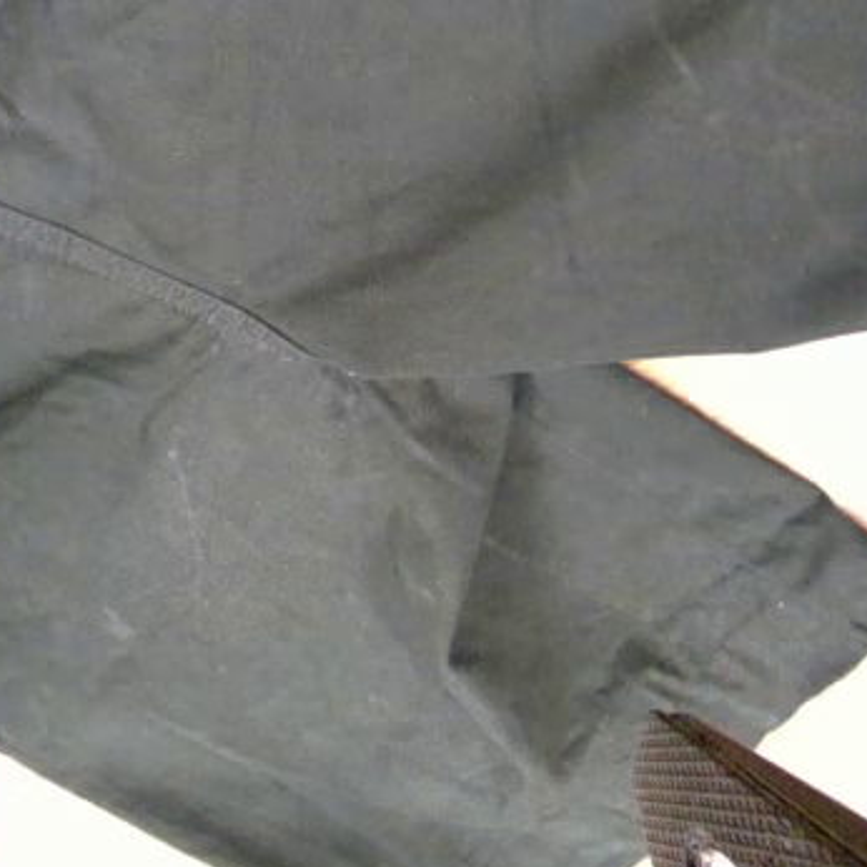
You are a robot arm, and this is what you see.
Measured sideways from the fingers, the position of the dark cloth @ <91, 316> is 0.077 m to the left.
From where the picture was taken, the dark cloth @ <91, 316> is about 0.268 m away.
